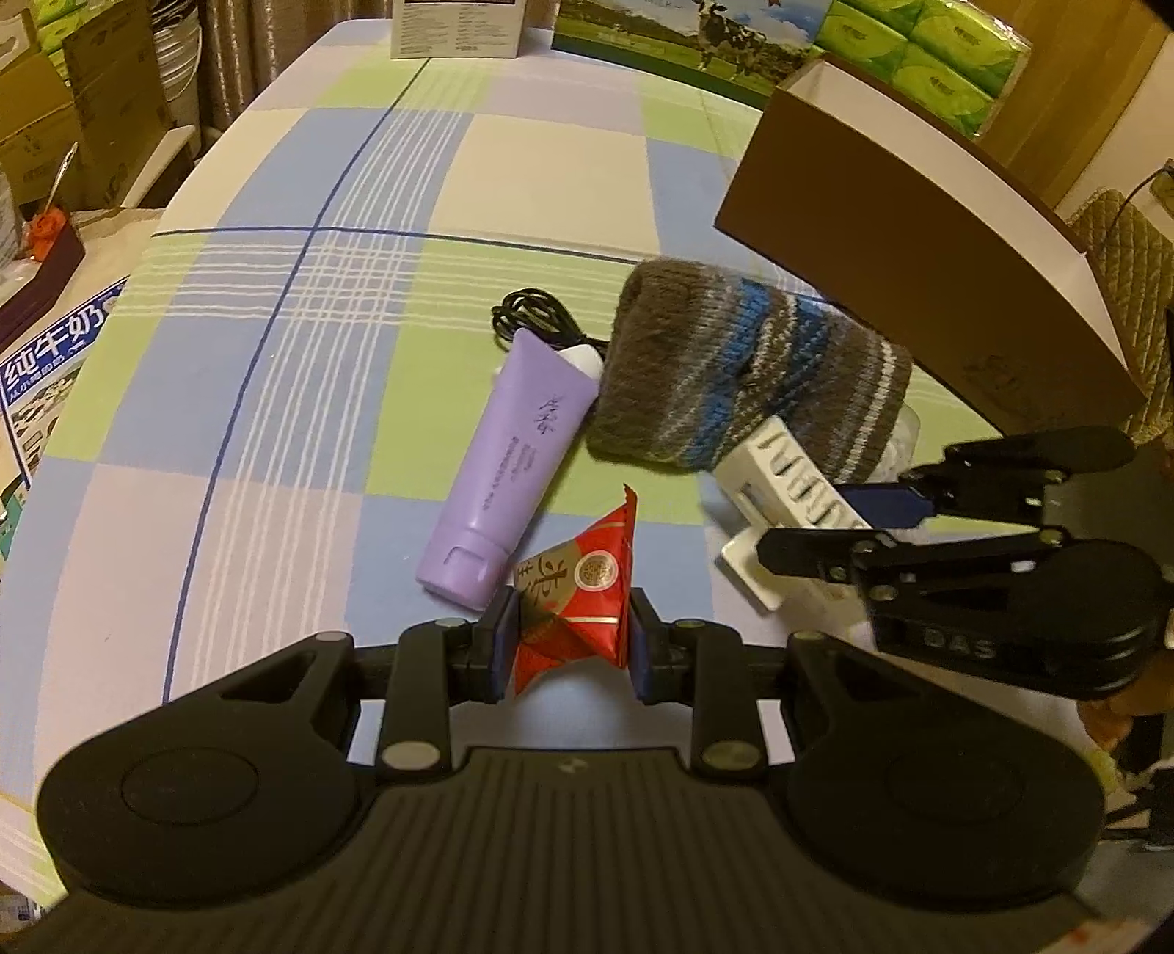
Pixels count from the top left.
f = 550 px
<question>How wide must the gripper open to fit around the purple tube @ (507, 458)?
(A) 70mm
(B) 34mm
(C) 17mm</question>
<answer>B</answer>
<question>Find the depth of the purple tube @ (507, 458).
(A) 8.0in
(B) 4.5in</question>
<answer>A</answer>
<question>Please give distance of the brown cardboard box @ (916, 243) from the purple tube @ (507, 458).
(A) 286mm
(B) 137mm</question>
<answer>A</answer>
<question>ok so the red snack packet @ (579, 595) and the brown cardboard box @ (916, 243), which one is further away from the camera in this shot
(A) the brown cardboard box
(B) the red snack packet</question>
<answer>A</answer>
